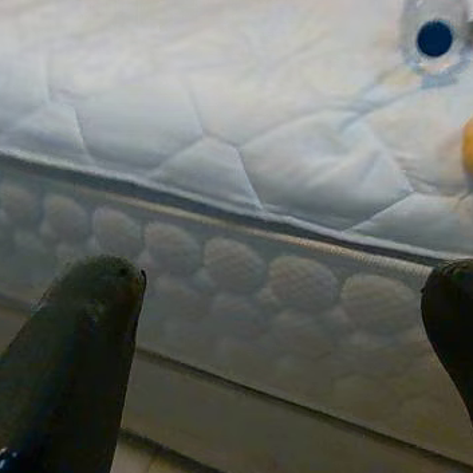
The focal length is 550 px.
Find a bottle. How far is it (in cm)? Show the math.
Position in the image: (434, 23)
Edges: (401, 24), (468, 24)
Size in pixels = 468 - 401 = 67 px
Actual size ≈ 5.2 cm
Distance = focal length · actual size / size in pixels = 550 · 5.2 / 67 = 42.7 cm
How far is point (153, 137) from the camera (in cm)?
46.9
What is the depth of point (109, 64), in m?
0.52
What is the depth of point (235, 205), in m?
0.45
